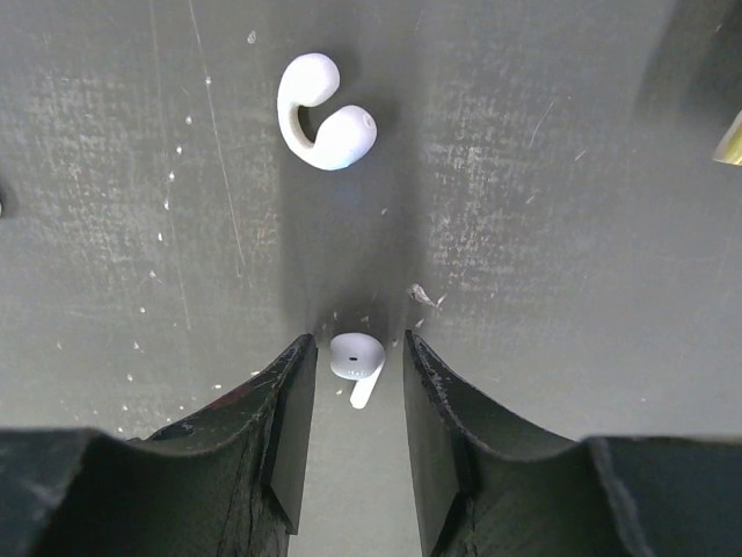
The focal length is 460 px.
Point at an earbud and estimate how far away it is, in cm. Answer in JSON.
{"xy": [346, 136], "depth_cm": 11.2}
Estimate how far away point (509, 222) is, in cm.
13.6
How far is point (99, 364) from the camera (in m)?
0.159
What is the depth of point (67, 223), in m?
0.134
